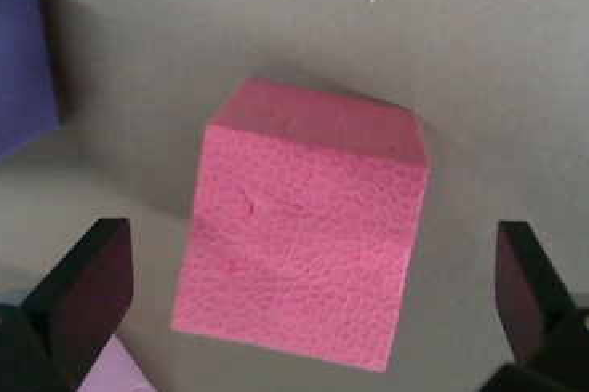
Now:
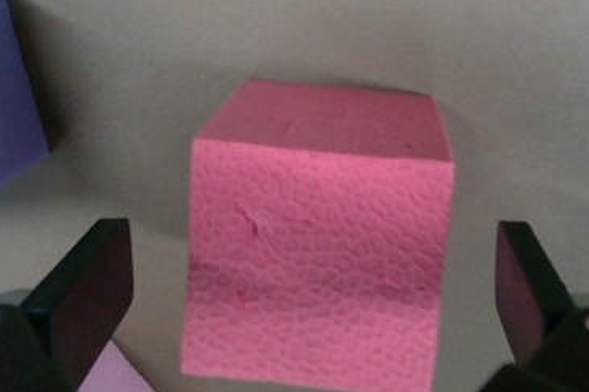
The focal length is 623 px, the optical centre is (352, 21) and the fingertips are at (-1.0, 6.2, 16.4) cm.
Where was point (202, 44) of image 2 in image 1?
[212, 41]
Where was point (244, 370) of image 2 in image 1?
[227, 331]
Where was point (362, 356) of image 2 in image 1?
[332, 327]
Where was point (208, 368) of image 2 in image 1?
[196, 327]
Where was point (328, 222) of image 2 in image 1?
[316, 208]
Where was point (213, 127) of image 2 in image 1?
[223, 116]
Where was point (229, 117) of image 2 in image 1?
[235, 109]
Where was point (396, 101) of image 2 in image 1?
[381, 111]
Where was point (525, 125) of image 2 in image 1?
[492, 143]
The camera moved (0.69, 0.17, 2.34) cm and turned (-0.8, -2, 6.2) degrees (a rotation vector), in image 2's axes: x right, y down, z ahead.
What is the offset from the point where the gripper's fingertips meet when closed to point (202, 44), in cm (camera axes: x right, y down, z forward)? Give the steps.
In image 1: (212, 41)
Lens distortion: small
Without the rotation = (212, 41) rotated by (0.8, 2, -6.2) degrees = (237, 46)
Parallax in x = 237 - 202 = 35 px
Pixels from centre = 237 - 352 = -115 px
Depth = (focal length · move right - pixels from centre · move ahead) / parallax = (623 · 0.69 - (-115) · 2.34) / 35 = (429.87 - (-269.1)) / 35 = 698.97 / 35 = 20.0 cm
Right of the camera = (x - centre x) · depth / focal length = (202 - 352) · 20.0 / 623 = -4.8 cm
Down from the camera = (y - centre y) · depth / focal length = (44 - 21) · 20.0 / 623 = 0.7 cm
Offset = (right, down, depth) - fingertips = (-4.8, 0.7, 20.0) - (-1.0, 6.2, 16.4) = (-3.8, -5.5, 3.6) cm
Would closing now pinch that exact spot? no
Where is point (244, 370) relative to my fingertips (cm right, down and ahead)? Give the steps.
In image 1: (227, 331)
Lens distortion: small
Without the rotation = (227, 331) rotated by (0.8, 2, -6.2) degrees = (283, 329)
Parallax in y = 329 - 370 = -41 px
Pixels from centre = 329 - 21 = 308 px
Depth = (focal length · move down - pixels from centre · move ahead) / parallax = (623 · 0.17 - 308 · 2.34) / (-41) = (105.91 - 720.72) / (-41) = -614.81 / (-41) = 15.0 cm
Right of the camera = (x - centre x) · depth / focal length = (244 - 352) · 15.0 / 623 = -2.6 cm
Down from the camera = (y - centre y) · depth / focal length = (370 - 21) · 15.0 / 623 = 8.4 cm
Offset = (right, down, depth) - fingertips = (-2.6, 8.4, 15.0) - (-1.0, 6.2, 16.4) = (-1.6, 2.2, -1.4) cm
Would closing now pinch that exact spot? no
